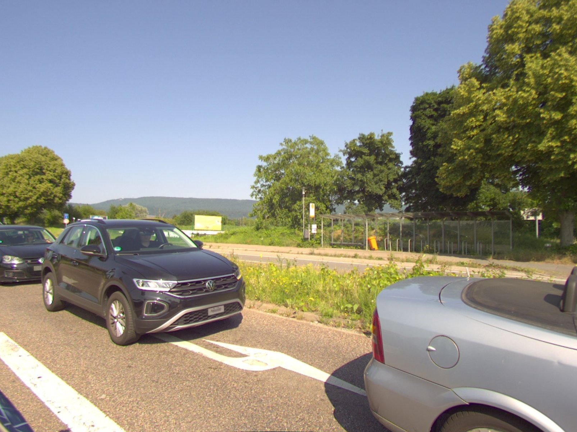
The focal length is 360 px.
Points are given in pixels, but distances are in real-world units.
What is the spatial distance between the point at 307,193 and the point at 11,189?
58.9 meters

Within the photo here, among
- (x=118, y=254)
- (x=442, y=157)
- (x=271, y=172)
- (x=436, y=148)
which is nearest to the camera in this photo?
(x=118, y=254)

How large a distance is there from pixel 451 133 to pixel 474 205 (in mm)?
12207

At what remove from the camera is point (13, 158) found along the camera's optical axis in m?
65.7

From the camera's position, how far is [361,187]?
32294 mm

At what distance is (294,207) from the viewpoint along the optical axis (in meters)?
37.4

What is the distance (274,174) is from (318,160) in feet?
16.5

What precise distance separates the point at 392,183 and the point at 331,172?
5703mm

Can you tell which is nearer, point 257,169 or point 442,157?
point 442,157

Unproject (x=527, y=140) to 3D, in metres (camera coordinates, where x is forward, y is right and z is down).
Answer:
(16.50, 10.70, -3.29)

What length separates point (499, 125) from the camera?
18.6m

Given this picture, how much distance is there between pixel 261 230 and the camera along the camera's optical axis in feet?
113

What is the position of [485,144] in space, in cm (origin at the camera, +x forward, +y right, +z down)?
(1999, 1076, -381)

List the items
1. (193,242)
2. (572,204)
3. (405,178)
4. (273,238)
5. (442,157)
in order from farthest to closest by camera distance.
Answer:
(405,178), (273,238), (442,157), (572,204), (193,242)

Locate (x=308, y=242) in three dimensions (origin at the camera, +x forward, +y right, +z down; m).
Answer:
(28.16, 1.54, 1.98)

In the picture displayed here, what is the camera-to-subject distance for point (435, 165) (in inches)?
987

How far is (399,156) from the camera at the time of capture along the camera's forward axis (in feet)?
108

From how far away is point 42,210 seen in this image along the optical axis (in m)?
69.8

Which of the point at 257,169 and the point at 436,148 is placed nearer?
the point at 436,148

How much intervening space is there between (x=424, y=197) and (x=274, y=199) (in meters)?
13.1

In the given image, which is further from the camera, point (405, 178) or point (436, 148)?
point (405, 178)

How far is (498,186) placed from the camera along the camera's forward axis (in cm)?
3548

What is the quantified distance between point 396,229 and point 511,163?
10328 mm
